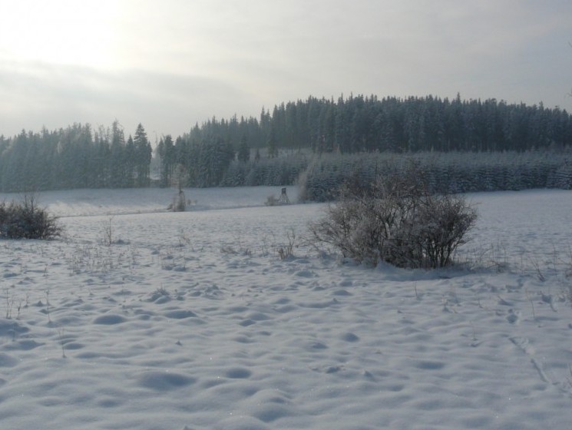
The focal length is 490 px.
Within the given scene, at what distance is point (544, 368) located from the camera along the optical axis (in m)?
5.69

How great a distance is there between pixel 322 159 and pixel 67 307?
30988 millimetres

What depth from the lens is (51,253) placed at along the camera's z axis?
14.5 m

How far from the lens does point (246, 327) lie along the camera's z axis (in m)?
6.92

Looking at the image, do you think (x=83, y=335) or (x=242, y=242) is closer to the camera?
(x=83, y=335)

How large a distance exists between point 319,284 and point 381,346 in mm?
3792

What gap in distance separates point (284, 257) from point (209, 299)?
15.9ft

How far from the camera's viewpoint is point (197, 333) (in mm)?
6474

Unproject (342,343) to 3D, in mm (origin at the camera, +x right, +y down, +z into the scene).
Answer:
(695, 1604, 6288)

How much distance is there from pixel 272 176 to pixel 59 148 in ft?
118

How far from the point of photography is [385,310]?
26.4ft

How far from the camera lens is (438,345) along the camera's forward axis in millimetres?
6345

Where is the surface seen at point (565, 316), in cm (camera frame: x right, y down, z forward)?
(424, 154, 779)

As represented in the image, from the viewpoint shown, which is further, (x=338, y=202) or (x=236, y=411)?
(x=338, y=202)

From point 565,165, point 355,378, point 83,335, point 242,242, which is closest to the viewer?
point 355,378

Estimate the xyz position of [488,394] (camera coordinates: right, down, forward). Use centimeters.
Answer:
(192, 170, 488)

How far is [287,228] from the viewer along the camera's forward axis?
2322cm

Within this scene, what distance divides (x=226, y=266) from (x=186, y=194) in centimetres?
5678

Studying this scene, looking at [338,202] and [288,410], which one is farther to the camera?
[338,202]

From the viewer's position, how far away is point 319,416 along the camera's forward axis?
420cm

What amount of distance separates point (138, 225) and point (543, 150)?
2167 inches

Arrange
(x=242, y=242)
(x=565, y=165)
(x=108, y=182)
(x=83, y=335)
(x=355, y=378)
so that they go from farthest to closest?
(x=108, y=182), (x=565, y=165), (x=242, y=242), (x=83, y=335), (x=355, y=378)

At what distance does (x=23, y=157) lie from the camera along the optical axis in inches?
2809
